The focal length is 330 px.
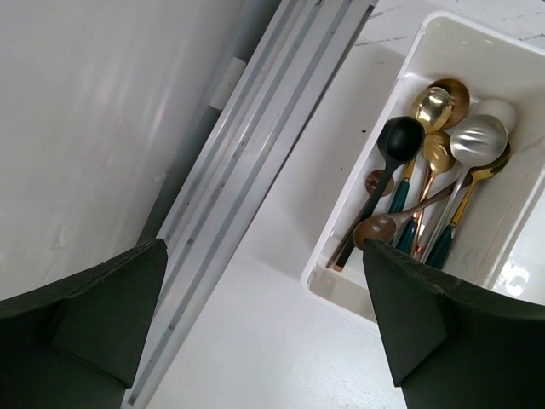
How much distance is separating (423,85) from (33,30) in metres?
0.346

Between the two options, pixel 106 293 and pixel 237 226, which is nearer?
pixel 106 293

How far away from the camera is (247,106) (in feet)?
1.386

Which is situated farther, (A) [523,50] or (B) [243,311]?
(B) [243,311]

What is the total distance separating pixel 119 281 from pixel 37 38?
7.11 inches

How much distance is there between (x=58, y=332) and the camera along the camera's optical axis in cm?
7.6

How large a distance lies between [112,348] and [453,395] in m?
0.094

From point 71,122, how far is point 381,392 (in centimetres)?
40.4

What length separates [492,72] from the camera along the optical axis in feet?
1.014

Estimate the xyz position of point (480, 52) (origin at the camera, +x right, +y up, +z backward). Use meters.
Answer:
(0.184, 0.140, -0.295)

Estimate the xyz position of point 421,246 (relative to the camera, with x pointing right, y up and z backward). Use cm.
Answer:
(15.8, -4.0, -35.8)

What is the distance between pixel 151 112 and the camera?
35.0 centimetres

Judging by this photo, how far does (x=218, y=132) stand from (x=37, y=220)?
236 millimetres

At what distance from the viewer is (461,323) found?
69mm

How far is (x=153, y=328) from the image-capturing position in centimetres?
43.0

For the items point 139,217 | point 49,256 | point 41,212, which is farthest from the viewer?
point 139,217

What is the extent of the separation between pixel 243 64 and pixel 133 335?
0.425 meters

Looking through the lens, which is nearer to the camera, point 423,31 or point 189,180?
point 423,31

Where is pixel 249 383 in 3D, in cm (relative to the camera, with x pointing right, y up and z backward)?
(-3.1, -20.5, -39.1)

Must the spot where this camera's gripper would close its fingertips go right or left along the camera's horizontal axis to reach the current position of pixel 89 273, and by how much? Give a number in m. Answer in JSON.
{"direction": "left", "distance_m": 0.051}

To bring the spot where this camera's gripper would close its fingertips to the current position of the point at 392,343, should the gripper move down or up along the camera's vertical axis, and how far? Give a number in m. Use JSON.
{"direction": "down", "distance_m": 0.029}

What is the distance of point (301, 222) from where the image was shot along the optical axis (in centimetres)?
38.4

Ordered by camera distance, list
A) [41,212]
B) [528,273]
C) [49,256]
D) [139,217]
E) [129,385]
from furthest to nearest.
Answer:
1. [139,217]
2. [528,273]
3. [49,256]
4. [41,212]
5. [129,385]

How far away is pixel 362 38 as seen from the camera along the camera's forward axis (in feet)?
1.232

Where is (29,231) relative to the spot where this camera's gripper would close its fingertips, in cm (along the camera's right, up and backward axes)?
(-19.2, -0.2, -11.6)

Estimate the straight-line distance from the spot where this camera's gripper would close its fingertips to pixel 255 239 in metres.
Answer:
0.244

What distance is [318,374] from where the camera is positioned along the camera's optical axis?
380 mm
